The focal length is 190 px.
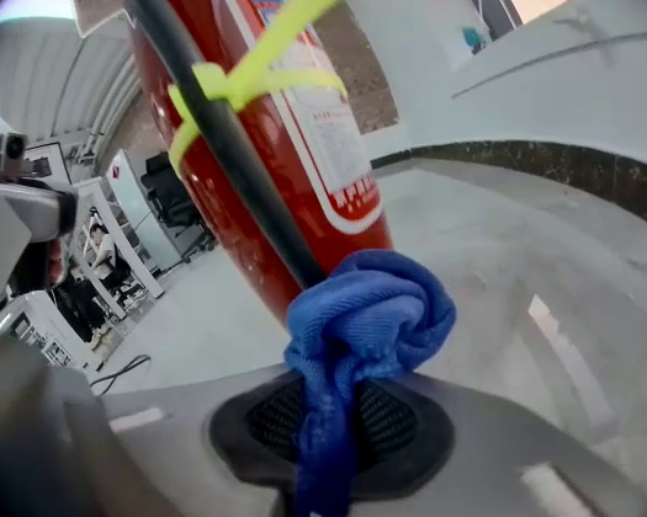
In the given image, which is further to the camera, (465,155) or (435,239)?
(465,155)

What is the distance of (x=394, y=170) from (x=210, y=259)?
1.274 m

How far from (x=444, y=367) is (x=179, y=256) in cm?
249.2

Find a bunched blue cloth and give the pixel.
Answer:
(366, 315)

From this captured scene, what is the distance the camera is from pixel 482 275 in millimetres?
165

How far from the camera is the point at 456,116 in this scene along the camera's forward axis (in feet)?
1.883

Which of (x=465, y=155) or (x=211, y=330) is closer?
(x=211, y=330)

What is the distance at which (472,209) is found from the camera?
0.292 metres

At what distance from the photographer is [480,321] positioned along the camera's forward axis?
126mm

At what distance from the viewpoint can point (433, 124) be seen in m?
0.825

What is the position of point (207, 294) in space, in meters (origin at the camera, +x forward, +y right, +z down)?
(0.493, -0.339, 0.102)

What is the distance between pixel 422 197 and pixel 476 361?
0.457 meters

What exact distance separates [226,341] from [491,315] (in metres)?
0.340

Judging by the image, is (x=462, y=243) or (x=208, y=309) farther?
(x=208, y=309)

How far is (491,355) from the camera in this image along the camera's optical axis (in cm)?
9.8

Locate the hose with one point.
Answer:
[223,149]

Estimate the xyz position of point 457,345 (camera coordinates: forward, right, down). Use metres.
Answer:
(0.120, 0.109, 0.070)

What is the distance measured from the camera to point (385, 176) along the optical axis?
3.334 ft

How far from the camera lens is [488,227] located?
8.94 inches
